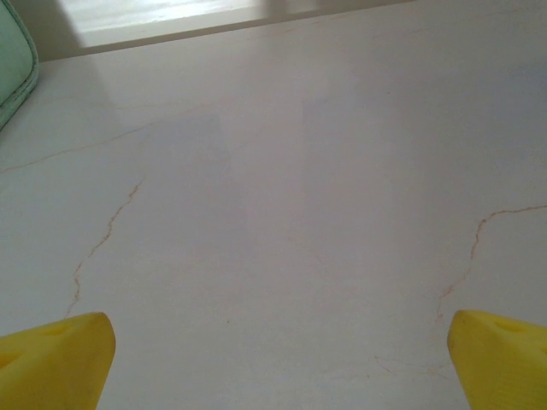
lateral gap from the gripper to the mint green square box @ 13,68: 24 cm left.
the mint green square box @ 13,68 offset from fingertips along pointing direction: 25 cm.
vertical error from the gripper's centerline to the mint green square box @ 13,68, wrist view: 5 cm up.
